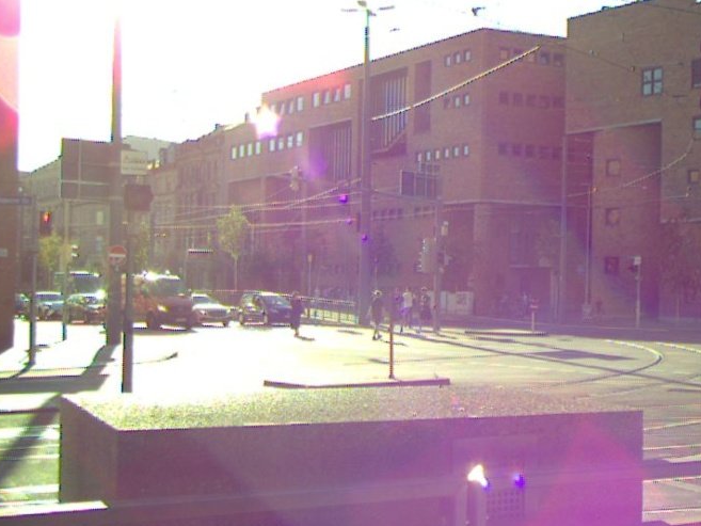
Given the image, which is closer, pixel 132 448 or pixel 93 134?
pixel 132 448

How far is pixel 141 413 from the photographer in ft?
40.9

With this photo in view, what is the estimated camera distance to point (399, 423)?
11824 millimetres

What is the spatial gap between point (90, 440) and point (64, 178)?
23238 mm

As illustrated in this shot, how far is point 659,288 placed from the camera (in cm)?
6951

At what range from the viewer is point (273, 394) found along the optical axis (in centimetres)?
1440

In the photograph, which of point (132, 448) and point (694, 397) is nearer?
point (132, 448)

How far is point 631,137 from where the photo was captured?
238 ft

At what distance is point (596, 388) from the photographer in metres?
16.2

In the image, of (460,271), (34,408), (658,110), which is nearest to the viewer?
(34,408)

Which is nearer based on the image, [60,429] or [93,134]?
[60,429]

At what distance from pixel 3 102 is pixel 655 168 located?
51700mm

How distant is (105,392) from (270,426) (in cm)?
373

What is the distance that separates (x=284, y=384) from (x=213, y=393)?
137cm

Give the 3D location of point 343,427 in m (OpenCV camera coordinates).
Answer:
(-0.08, 1.73, 11.46)

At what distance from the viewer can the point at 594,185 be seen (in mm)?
74311

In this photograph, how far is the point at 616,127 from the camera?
7311 centimetres

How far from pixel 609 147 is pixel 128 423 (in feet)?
216

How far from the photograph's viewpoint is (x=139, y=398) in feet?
45.0

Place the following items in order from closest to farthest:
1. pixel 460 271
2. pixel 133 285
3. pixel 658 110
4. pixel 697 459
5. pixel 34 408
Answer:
pixel 697 459
pixel 34 408
pixel 133 285
pixel 658 110
pixel 460 271

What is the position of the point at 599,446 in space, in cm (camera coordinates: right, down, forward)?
(245, 174, 1025)

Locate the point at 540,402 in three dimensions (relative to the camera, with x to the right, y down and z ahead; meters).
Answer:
(2.55, 1.81, 13.96)

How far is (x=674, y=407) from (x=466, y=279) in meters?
63.8
